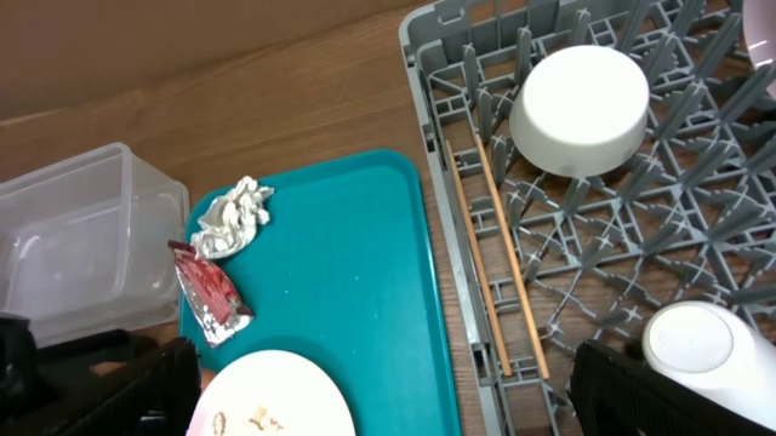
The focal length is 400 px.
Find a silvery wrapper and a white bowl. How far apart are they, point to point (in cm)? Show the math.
Silvery wrapper: at (235, 216), depth ≈ 46.3 cm
White bowl: at (577, 116), depth ≈ 32.5 cm
Difference across the image ≈ 34.5 cm
Depth difference = 46.3 − 32.5 = 13.8 cm
Straight-line distance = √(difference across the image² + depth difference²) = √(34.5² + 13.8²) = 37.2 cm
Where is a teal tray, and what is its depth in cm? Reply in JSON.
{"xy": [332, 271], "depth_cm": 43.9}
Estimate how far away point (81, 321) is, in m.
0.480
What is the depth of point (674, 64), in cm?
39.1
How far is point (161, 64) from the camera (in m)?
0.612
